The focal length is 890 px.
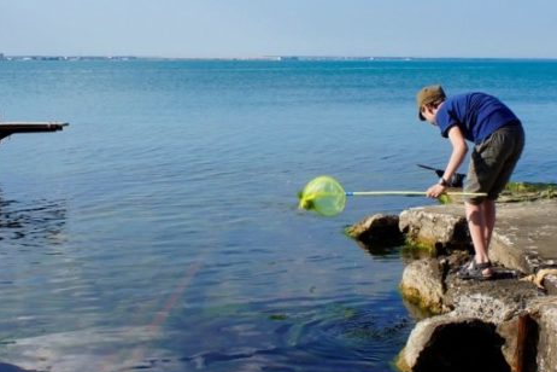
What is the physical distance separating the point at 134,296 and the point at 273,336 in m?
2.34

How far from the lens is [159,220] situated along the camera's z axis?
15305mm

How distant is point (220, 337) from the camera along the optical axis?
877cm

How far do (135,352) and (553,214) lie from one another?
5.04 m

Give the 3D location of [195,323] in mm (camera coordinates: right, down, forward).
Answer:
(-846, 1411, 9280)

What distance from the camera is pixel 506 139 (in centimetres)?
734

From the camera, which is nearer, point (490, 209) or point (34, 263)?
point (490, 209)

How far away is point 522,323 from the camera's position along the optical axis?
637 centimetres

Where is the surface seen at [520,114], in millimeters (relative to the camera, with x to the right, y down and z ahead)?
(13191, -3909, 48121)

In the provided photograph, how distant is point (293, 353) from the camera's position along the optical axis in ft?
26.8

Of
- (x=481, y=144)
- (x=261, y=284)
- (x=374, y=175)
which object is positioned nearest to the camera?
(x=481, y=144)

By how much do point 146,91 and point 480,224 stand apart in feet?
227

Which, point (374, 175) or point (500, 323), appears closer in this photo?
point (500, 323)

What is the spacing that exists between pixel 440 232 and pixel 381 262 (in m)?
0.91

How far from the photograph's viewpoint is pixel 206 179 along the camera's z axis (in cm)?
2065

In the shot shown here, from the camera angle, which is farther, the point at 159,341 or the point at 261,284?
the point at 261,284

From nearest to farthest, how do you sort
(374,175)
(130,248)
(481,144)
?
(481,144)
(130,248)
(374,175)

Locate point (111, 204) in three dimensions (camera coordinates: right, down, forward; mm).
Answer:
(-3183, 358, 17290)

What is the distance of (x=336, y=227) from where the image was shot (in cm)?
1471

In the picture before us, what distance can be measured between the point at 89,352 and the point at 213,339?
1.16 metres

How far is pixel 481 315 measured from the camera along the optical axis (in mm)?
7205

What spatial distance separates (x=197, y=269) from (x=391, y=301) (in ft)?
9.53

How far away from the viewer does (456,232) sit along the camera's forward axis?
11733 millimetres
